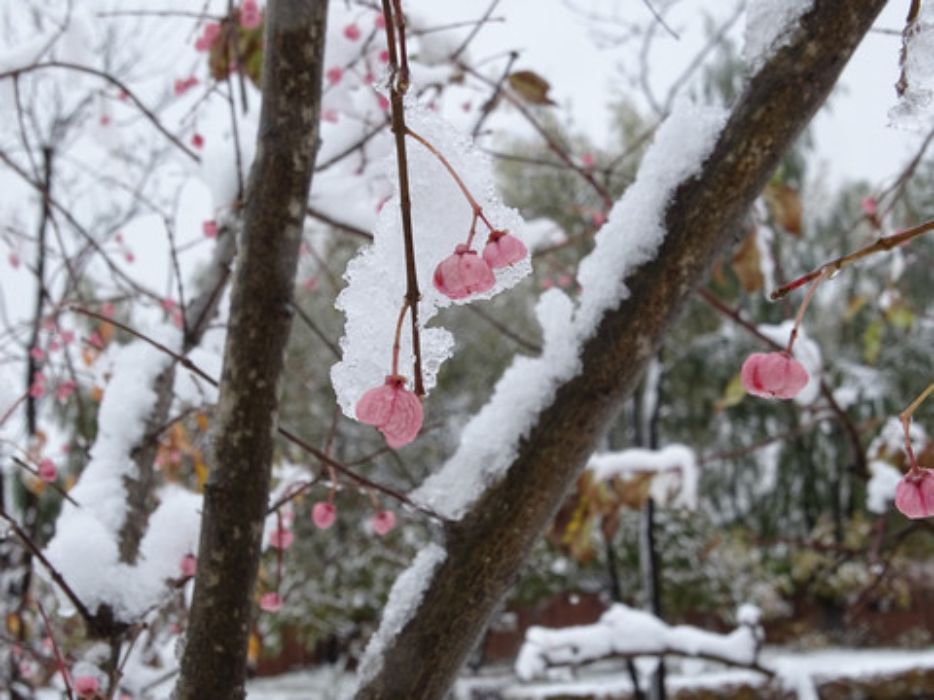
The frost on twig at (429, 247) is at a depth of 26 cm.
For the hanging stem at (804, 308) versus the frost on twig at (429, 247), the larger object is the frost on twig.
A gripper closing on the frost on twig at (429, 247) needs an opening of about 3 cm.
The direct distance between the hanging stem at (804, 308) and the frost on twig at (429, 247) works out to 8 cm.
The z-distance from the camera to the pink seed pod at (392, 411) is 24 cm.
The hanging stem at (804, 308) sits 24 cm from the camera.
